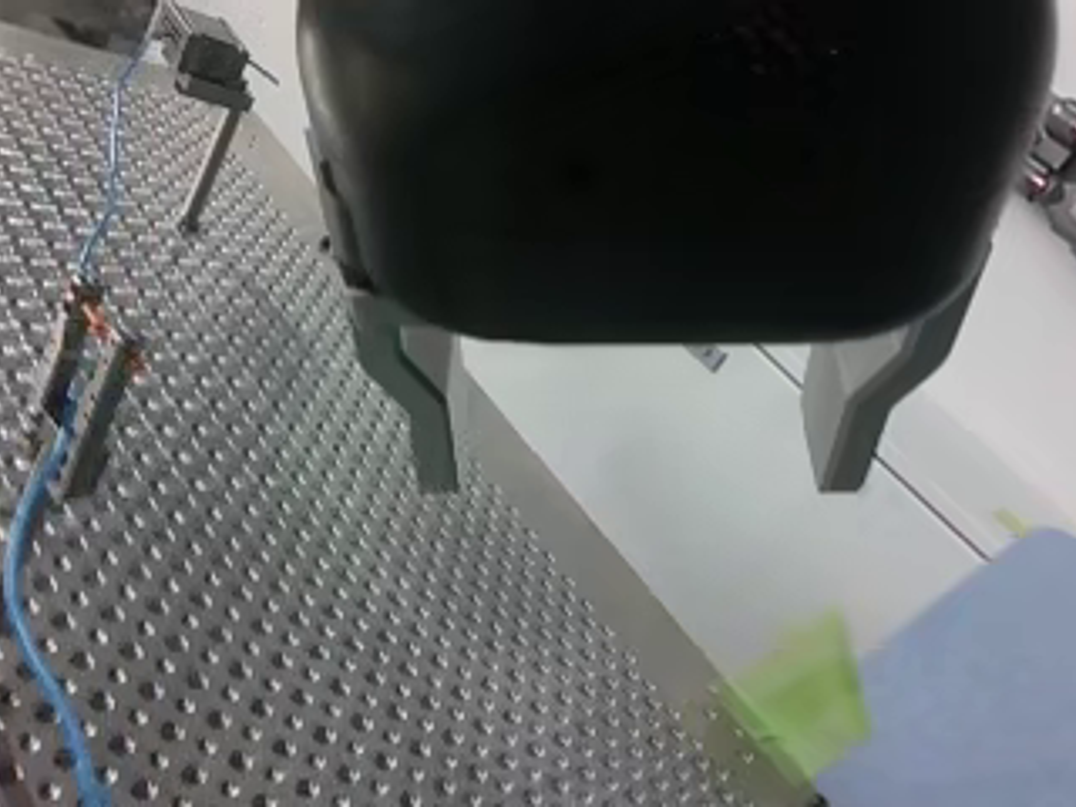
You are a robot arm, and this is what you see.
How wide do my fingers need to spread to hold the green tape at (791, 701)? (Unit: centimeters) 7.3 centimeters
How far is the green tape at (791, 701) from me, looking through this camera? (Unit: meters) 0.618 meters
